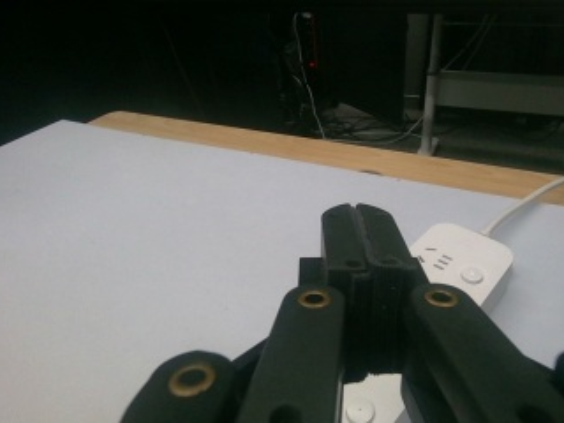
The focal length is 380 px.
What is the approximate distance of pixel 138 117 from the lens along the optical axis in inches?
29.17

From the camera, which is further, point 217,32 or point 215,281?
point 217,32

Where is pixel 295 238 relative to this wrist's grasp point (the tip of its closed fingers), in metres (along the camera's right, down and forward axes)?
(-0.004, 0.019, 0.253)

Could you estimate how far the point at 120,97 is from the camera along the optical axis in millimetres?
1546

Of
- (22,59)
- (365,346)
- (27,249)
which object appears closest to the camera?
(365,346)

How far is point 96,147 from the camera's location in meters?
0.59

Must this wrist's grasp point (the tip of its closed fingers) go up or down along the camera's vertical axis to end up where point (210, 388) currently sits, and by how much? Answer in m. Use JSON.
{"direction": "down", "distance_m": 0.019}

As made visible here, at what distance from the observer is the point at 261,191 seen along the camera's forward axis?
0.44m

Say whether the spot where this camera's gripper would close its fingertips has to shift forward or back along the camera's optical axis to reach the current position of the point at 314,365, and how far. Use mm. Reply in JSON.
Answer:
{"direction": "back", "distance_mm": 56}

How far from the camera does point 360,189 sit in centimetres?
42.1

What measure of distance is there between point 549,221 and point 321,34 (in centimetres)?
203.2

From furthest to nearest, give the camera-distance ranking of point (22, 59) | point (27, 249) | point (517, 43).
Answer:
point (517, 43), point (22, 59), point (27, 249)

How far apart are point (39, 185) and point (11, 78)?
86.1 cm

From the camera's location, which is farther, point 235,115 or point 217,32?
point 235,115

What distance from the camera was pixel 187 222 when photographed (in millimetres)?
407

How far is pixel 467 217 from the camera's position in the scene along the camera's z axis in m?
0.36

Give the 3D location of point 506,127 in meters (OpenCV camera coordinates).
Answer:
(1.152, -0.430, 1.873)

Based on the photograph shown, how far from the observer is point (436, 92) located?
163.4cm

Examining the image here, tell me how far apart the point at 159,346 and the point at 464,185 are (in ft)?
1.18

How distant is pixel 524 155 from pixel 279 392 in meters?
1.94

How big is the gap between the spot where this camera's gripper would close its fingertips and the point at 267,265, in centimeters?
23.3

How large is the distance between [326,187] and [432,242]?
16.2 centimetres

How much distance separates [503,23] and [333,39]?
82.0cm

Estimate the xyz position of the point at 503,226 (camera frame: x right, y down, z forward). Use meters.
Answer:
(0.207, 0.014, 0.342)

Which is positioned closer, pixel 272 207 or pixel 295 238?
pixel 295 238

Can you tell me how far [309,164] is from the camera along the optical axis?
0.48m

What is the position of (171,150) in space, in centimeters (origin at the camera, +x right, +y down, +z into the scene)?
(-15.6, -8.7, 55.9)
